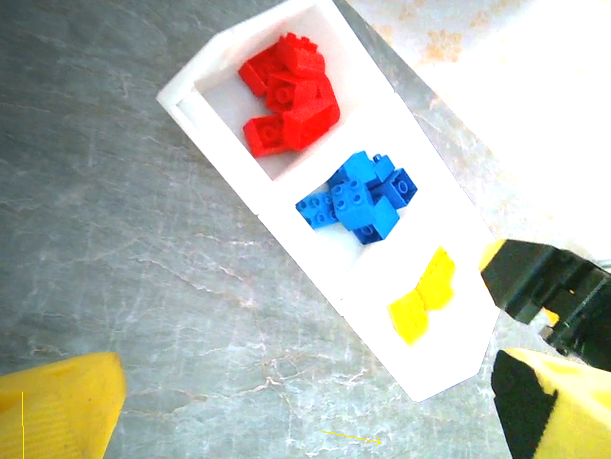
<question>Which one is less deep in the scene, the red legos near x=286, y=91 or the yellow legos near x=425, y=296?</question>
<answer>the red legos</answer>
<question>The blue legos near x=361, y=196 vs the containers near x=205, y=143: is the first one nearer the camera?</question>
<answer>no</answer>
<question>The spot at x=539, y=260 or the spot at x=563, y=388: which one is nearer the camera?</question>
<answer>the spot at x=563, y=388</answer>
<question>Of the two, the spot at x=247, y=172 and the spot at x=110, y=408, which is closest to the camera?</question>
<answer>the spot at x=110, y=408</answer>
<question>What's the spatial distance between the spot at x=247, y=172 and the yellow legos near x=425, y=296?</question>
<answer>approx. 0.242 m</answer>
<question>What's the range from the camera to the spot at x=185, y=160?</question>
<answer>approx. 0.317 m</answer>
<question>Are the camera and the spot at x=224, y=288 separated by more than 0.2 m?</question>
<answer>yes</answer>
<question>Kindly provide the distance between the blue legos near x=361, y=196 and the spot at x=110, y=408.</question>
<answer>approx. 0.283 m</answer>
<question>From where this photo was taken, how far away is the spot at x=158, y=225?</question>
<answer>approx. 0.294 m</answer>
